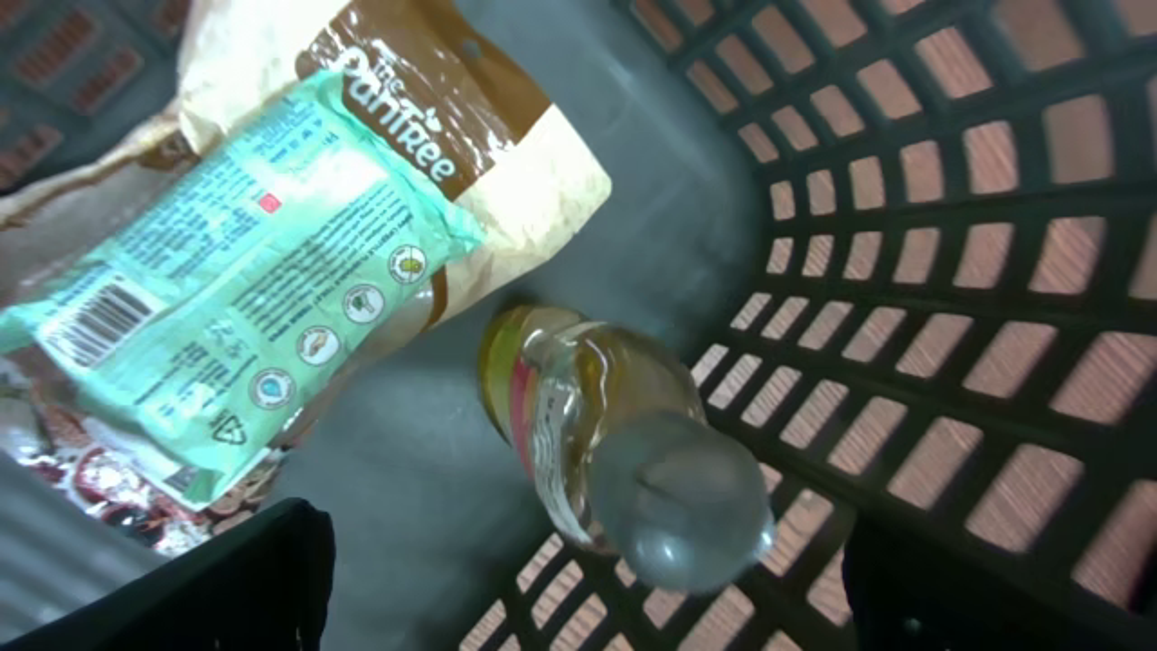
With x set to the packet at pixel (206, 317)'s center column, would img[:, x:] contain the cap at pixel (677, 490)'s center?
Yes.
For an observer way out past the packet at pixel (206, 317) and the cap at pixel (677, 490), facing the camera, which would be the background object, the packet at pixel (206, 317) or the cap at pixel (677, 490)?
The cap.
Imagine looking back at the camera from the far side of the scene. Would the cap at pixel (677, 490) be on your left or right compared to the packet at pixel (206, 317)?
Left.
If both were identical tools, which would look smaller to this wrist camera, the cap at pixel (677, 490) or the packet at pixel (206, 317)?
The packet.
